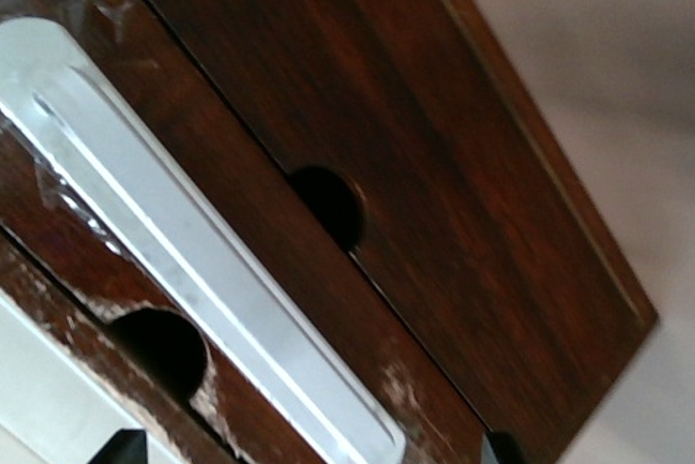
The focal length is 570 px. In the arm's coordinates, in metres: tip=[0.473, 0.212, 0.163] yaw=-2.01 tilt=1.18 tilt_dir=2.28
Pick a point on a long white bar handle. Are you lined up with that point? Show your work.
Long white bar handle: at (182, 243)
Going straight down, the gripper lands at: (643, 56)
Offset right in the picture ≈ -0.074 m
Offset up in the picture ≈ -0.013 m
Picture right, in the arm's axes = (cos(yaw), sin(yaw)) = (cos(-2.01), sin(-2.01)) = (-0.425, -0.905)
Picture up, in the arm's axes = (-sin(yaw), cos(yaw)) = (0.905, -0.425)
Move = offset right · picture right + offset up · picture up = -0.074 · (-0.425, -0.905) + (-0.013) · (0.905, -0.425) = (0.020, 0.072) m
Target = tip + move = (0.473, 0.212) + (0.020, 0.072) = (0.493, 0.284) m
Distance to move = √(0.020² + 0.072²) = 0.075 m
Lined up (within 0.02 m)? 0.075 ≥ 0.02, so no
